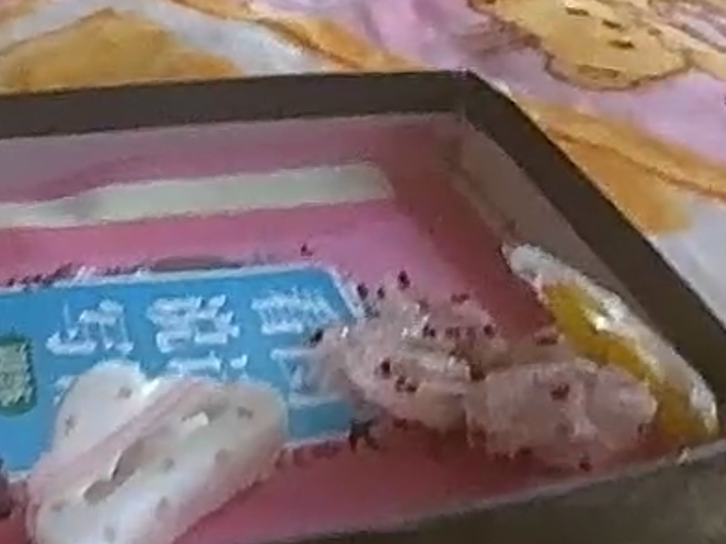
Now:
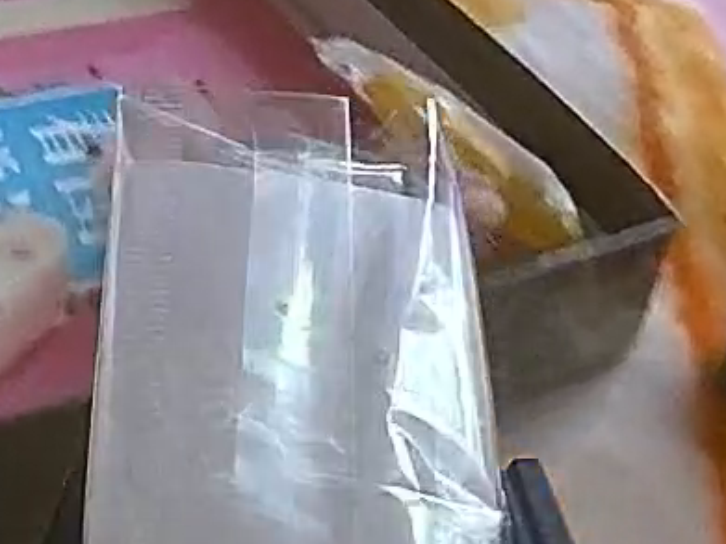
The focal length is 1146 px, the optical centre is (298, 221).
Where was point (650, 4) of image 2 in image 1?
out of view
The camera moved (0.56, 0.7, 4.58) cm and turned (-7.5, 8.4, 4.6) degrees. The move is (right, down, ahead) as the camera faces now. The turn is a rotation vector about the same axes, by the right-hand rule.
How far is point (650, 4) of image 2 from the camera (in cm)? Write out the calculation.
Match in image 1: out of view, so can't triangulate
Depth: about 40.8 cm
